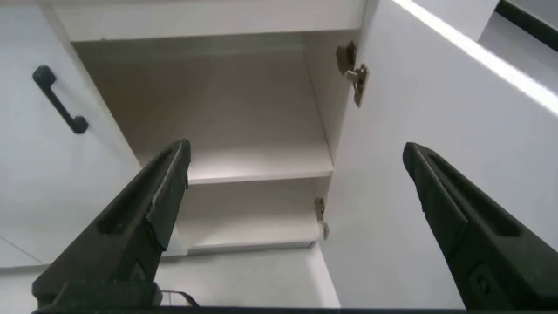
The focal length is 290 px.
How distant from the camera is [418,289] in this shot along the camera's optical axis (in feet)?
1.103

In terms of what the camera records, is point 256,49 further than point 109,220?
Yes

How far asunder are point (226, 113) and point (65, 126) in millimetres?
337

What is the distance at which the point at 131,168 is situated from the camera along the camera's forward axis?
543 mm

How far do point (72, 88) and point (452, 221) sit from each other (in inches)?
18.82

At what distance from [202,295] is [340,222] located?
476mm

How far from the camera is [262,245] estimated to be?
0.822 meters

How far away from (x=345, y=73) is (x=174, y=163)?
0.358m

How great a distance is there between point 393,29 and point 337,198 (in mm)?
353

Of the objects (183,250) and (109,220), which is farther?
(183,250)

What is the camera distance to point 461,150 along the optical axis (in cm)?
23.4

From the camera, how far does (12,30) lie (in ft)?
1.077

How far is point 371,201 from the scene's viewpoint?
0.425 m

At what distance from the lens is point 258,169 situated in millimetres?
584

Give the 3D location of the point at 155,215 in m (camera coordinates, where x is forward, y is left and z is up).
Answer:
(0.088, 0.038, -0.018)

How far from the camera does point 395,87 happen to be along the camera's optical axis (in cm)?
31.9

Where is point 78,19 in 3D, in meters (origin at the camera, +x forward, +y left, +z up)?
(0.331, 0.237, 0.161)

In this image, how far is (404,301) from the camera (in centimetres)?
37.6

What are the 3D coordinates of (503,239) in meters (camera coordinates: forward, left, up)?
(0.074, -0.059, -0.022)

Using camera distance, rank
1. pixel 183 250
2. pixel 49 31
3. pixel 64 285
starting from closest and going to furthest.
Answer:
pixel 64 285 < pixel 49 31 < pixel 183 250

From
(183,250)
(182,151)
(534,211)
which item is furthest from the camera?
(183,250)

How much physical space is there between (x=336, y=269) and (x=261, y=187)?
328 millimetres

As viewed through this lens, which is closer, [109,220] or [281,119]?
[109,220]
